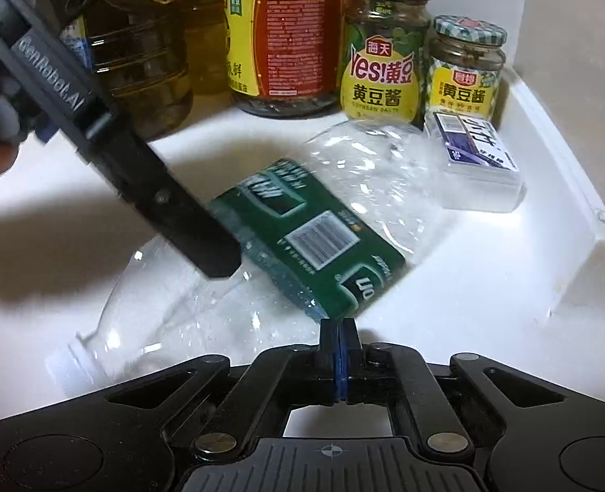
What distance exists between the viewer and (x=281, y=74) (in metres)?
0.303

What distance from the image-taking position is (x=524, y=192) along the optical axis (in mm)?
229

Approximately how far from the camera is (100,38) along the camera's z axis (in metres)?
0.246

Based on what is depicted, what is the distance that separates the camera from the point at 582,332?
0.162m

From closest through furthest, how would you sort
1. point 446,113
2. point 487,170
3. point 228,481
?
1. point 228,481
2. point 487,170
3. point 446,113

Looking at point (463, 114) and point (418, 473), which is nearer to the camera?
point (418, 473)

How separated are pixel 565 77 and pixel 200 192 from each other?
254mm

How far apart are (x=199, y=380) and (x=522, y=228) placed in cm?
21.6

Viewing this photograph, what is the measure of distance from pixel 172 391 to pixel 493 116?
33.5cm

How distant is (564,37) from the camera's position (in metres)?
0.189

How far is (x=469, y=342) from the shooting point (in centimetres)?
16.6

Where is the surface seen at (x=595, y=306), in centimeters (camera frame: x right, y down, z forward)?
(15.1, 3.3, 16.2)

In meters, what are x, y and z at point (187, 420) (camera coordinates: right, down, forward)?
(-0.021, 0.031, 0.064)

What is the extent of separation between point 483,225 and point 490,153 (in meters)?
0.049

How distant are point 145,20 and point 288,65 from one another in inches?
4.87

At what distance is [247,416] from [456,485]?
0.038 metres

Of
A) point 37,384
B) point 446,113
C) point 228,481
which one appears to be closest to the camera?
point 228,481

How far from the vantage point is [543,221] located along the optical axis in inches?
7.72

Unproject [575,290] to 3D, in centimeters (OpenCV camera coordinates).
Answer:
(13.4, 2.3, 16.0)

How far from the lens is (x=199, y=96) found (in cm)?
37.6

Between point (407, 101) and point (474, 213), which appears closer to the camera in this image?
point (474, 213)

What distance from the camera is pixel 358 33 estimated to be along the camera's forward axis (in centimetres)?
26.3

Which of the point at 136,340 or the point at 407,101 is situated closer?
the point at 136,340
